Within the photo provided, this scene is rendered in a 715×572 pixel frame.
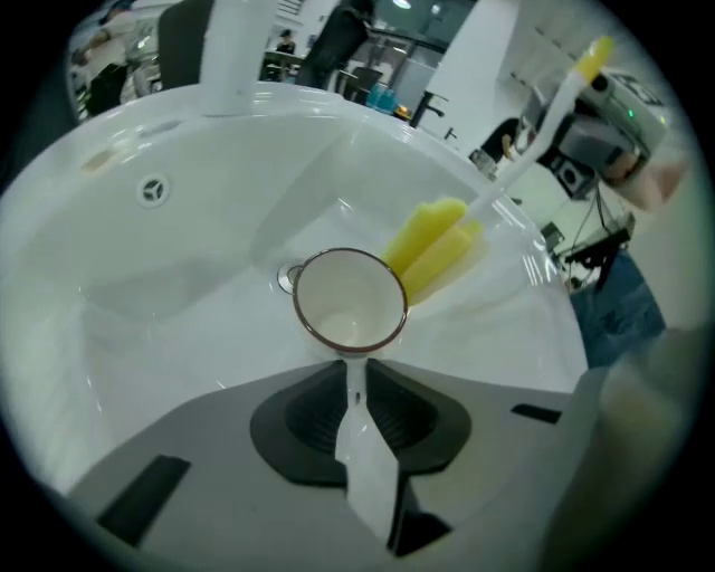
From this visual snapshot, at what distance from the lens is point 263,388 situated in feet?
0.213

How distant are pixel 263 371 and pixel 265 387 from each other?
104 mm

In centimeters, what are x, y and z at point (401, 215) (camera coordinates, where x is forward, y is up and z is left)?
(26.6, 10.9, -7.7)

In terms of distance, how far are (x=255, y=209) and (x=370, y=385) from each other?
0.211 metres

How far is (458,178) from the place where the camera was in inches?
8.02

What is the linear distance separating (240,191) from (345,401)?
214 mm

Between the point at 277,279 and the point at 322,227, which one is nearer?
the point at 277,279

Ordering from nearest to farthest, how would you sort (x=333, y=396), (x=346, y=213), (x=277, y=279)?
(x=333, y=396), (x=277, y=279), (x=346, y=213)

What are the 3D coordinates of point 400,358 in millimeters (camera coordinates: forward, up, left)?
(203, -101, -58)

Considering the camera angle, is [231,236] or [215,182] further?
[231,236]

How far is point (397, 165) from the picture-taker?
22.9 cm

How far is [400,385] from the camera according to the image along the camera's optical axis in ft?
0.231

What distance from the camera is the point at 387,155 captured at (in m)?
0.227

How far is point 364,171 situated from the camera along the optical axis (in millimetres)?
251

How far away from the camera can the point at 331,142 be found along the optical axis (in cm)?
20.5

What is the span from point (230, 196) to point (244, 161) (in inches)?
1.47

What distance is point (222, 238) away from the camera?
0.152 m

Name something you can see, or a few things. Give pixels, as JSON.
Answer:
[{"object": "cup", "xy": [350, 299]}]
